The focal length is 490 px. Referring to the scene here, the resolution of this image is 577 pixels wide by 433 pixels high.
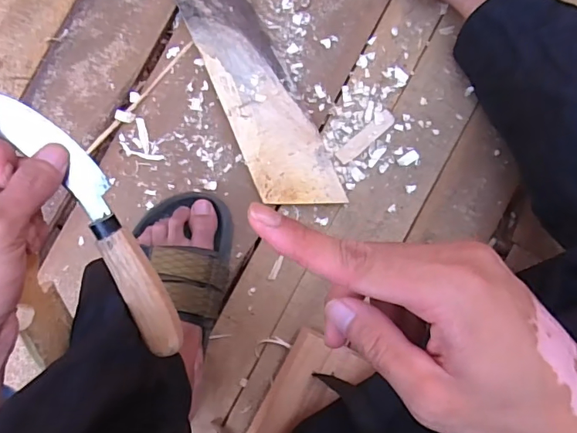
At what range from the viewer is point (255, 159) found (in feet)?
1.728

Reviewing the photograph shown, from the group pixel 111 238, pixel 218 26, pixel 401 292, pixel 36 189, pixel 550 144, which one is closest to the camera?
pixel 401 292

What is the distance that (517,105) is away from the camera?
18.59 inches

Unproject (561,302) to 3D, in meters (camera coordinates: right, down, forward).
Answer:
(0.221, 0.070, 0.394)

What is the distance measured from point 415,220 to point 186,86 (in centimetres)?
30.3

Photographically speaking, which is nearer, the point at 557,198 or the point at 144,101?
the point at 557,198

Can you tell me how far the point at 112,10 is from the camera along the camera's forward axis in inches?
20.49

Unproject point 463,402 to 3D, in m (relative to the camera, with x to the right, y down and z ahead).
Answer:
(0.072, 0.076, 0.200)

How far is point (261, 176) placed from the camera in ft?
1.728

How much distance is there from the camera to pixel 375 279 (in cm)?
20.3

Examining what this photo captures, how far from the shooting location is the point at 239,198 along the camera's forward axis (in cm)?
54.3

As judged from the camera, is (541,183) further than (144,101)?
No

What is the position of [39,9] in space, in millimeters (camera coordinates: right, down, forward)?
(-265, -219, 515)

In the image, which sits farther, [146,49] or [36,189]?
[146,49]

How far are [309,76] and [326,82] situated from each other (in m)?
0.021

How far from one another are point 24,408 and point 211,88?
1.292 ft

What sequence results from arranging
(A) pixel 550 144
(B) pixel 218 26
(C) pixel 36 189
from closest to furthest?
(C) pixel 36 189 < (A) pixel 550 144 < (B) pixel 218 26

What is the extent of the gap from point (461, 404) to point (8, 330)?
0.236 m

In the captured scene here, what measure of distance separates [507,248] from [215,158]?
14.48 inches

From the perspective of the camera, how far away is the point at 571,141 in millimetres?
415

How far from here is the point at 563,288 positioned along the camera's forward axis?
1.298 ft

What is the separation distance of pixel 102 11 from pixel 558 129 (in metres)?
0.468

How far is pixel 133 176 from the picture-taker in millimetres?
533
